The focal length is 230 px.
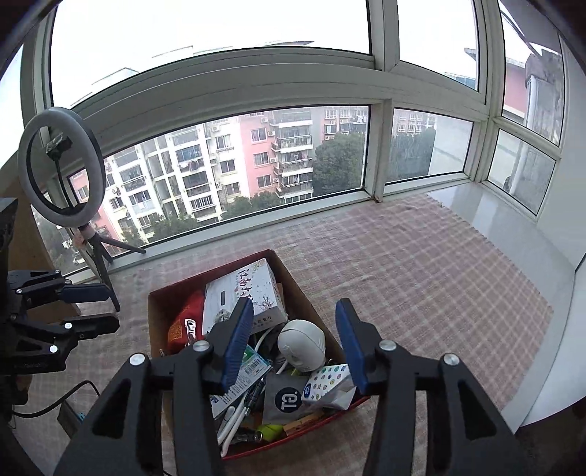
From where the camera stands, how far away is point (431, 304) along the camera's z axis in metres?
0.393

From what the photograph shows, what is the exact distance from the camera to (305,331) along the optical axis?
10.38 inches

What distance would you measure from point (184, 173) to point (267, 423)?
537 mm

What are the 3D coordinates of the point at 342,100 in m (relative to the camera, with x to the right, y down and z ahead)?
(0.123, -0.364, 0.481)

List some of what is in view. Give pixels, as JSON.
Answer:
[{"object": "tripod", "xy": [60, 168]}, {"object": "white ledge", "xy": [512, 234]}, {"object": "cable", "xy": [51, 408]}]

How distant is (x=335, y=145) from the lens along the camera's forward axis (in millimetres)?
592

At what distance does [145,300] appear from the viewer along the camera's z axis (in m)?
0.433

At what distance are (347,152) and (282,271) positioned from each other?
1.421ft

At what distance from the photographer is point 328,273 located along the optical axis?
481 millimetres

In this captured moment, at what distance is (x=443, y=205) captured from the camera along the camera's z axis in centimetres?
68.5

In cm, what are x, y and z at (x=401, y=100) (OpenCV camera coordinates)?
(30.7, -40.8, 49.1)

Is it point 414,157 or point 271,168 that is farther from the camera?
point 414,157

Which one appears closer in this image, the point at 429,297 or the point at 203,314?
the point at 203,314

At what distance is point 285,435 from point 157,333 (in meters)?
0.254

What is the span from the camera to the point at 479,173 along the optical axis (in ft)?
2.742

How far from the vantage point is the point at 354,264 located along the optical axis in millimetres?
496

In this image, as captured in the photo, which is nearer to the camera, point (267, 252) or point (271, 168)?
point (267, 252)

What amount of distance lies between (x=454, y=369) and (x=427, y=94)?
76.4 centimetres
